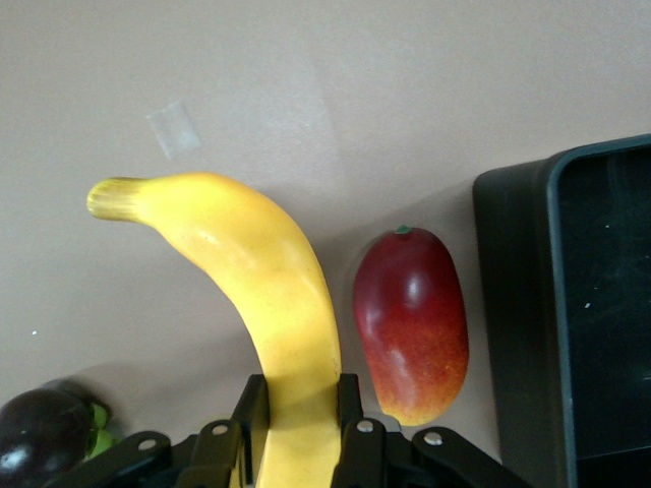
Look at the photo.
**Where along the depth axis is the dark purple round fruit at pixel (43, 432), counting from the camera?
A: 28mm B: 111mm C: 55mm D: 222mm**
D

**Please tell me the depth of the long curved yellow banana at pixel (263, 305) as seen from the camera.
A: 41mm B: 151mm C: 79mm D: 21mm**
B

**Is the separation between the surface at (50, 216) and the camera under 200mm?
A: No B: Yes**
A

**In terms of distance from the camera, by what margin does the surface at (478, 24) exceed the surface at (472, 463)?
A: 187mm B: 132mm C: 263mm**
B

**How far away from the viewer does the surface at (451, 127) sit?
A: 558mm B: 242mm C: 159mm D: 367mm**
B

